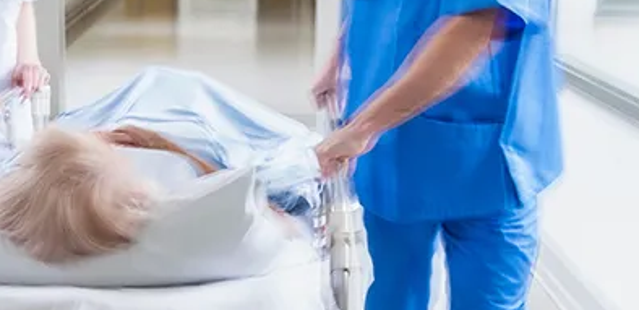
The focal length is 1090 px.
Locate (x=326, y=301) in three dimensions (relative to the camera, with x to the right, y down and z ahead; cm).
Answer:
(1, 21, 157)

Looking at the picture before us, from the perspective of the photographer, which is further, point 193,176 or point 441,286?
point 441,286

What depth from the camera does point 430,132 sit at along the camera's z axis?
1875 millimetres

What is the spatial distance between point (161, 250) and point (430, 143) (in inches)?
27.0

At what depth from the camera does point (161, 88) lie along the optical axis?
106 inches

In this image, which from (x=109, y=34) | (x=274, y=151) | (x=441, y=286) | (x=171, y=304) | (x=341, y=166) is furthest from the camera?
(x=109, y=34)

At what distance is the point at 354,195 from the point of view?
2.04 metres

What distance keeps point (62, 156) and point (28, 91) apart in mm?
956

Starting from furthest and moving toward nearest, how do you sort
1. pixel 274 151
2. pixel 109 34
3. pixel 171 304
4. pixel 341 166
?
pixel 109 34
pixel 274 151
pixel 341 166
pixel 171 304

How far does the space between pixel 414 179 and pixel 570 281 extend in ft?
5.21

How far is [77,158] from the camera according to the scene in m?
1.41

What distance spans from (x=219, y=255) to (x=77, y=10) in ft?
28.0

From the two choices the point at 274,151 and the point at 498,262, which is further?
the point at 274,151

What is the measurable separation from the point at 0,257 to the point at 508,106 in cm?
92

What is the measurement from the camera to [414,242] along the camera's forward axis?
1.99m

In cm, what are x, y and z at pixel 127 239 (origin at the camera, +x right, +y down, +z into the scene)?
(-24, 10, 133)

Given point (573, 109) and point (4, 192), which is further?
point (573, 109)

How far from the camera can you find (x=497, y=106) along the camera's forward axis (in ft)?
6.13

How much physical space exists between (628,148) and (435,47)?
1428mm

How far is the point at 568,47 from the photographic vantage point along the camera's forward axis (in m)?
3.85

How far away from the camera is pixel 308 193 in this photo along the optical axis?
2.02 metres

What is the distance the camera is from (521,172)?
1875 millimetres

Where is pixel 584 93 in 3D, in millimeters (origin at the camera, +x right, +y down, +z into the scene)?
(796, -191, 3462)
